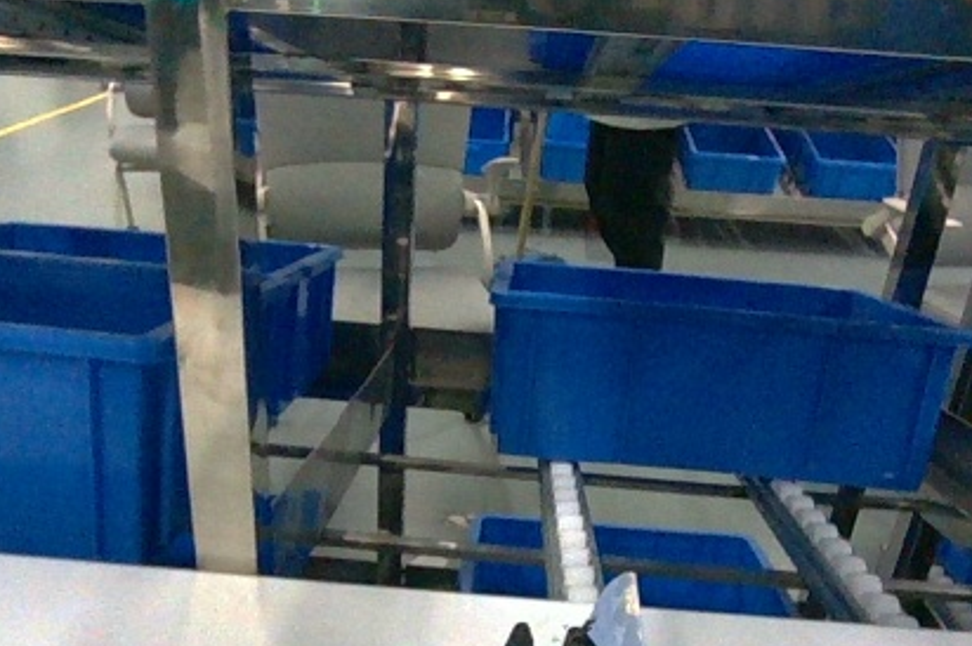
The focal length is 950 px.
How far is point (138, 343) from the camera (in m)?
0.579
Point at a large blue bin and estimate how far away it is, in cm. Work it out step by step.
Location: (624, 366)
Edge pixels: (495, 355), (941, 394)
Apparent size = sqrt((941 - 495)**2 + (394 - 355)**2) = 448 px
Physical size ~ 44.4 cm
Depth = focal length * physical size / apparent size = 950 * 44.4 / 448 = 94.2 cm
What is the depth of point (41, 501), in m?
0.623
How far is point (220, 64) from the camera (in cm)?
43.4
